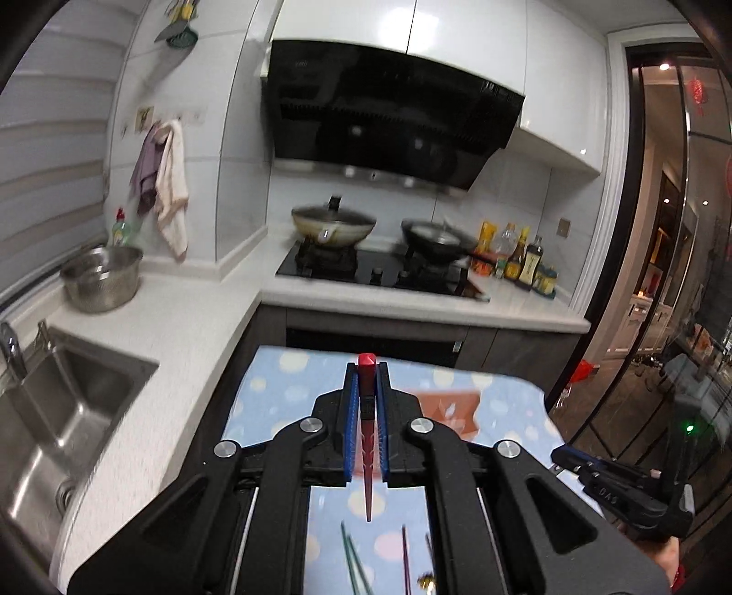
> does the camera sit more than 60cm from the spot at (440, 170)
yes
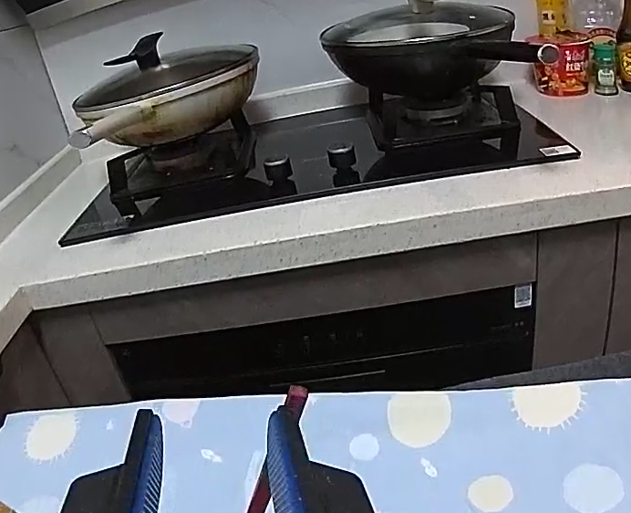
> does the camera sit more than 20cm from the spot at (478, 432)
yes
